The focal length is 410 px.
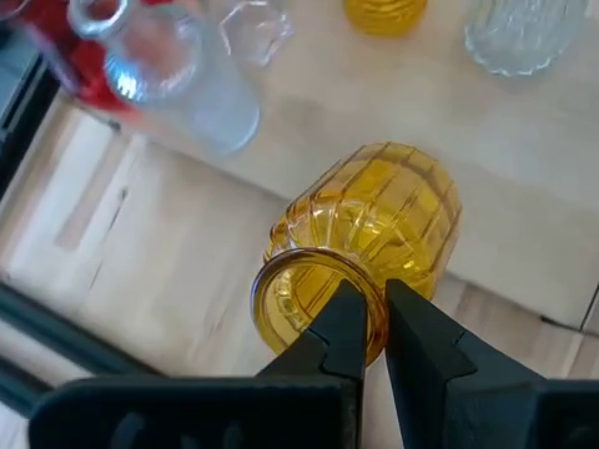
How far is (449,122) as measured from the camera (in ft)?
0.875

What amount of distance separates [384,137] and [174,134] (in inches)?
6.30

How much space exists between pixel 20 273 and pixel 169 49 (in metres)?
0.287

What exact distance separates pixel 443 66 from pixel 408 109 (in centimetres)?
3.9

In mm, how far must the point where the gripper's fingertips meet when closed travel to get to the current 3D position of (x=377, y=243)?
15

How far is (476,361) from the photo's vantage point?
0.198 ft

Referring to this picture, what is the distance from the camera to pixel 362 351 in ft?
0.216

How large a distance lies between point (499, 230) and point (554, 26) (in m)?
0.146

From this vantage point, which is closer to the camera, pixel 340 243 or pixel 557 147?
pixel 340 243

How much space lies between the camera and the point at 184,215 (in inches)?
13.98

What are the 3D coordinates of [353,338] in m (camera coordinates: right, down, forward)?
(0.010, 0.020, 0.069)

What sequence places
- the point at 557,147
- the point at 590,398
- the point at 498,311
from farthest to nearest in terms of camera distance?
the point at 498,311 > the point at 557,147 > the point at 590,398

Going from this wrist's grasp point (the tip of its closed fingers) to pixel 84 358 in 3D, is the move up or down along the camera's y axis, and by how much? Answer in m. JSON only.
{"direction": "down", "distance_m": 0.089}

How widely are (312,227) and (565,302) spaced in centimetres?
20.5

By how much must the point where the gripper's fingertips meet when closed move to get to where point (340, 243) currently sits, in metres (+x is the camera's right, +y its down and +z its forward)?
(-0.010, -0.015, 0.002)

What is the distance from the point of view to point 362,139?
28.0cm

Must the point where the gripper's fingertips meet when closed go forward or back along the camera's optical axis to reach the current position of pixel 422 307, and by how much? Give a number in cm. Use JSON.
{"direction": "back", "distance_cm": 2.4}

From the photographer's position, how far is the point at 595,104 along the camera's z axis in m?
0.246

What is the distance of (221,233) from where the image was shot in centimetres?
34.5

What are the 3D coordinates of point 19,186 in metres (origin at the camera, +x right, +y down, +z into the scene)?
(-0.257, -0.035, 0.399)

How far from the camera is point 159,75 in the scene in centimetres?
21.3

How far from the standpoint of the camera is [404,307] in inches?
3.30

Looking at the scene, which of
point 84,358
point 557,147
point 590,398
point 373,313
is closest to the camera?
point 590,398

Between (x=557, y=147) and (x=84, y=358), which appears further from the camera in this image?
(x=84, y=358)

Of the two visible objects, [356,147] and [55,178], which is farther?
[55,178]

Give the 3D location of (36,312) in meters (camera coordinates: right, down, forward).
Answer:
(-0.220, 0.074, 0.362)

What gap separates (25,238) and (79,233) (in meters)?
0.054
